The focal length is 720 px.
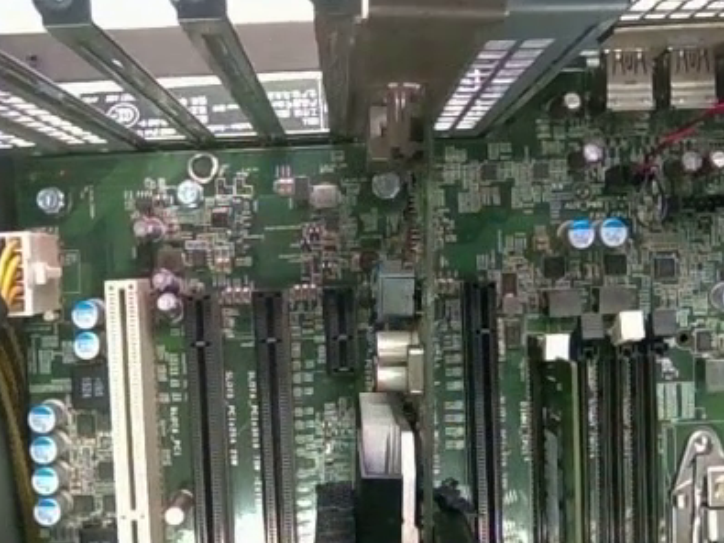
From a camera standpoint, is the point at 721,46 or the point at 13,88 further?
the point at 721,46

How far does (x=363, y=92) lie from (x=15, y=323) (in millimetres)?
127

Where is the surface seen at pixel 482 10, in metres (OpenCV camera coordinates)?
(0.018, -0.040, 0.110)

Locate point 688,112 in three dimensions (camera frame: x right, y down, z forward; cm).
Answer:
(9.4, -4.6, 20.8)

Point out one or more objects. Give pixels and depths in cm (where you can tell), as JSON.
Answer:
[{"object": "green motherboard", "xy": [651, 257], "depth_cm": 21.6}, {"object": "gpu", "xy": [389, 532]}]

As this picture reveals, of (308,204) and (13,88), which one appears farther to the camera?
(308,204)

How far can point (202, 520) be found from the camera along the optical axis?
0.696 feet

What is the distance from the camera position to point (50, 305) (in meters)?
0.206

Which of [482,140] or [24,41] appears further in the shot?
[482,140]

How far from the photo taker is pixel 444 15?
0.363 ft

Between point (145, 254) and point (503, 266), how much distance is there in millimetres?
107

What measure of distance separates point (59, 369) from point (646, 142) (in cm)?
18.6

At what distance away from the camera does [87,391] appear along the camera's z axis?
0.211m

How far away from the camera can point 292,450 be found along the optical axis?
0.704 feet

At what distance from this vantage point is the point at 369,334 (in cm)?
21.5

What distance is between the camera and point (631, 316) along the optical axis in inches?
7.84

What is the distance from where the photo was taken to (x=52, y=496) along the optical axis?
20.9cm

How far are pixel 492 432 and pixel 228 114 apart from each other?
11.7cm
